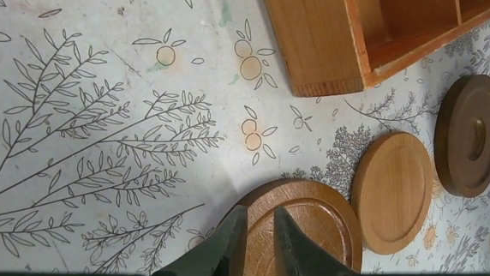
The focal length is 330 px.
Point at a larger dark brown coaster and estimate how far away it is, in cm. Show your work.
Pixel: (469, 135)
Edges: (469, 76), (469, 196)
Apparent size = 196 - 76 = 120 px
True size ≈ 10.4 cm
Distance = focal length × true size / apparent size = 330 × 10.4 / 120 = 28.6 cm
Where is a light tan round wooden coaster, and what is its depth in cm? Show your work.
Pixel: (393, 179)
Edges: (386, 254), (397, 132)
Apparent size = √((397 - 386)² + (254 - 132)²) = 122 px
True size ≈ 8.7 cm
Distance = focal length × true size / apparent size = 330 × 8.7 / 122 = 23.5 cm
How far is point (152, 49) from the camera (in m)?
0.14
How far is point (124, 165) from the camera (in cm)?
13.7
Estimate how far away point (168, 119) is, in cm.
14.5
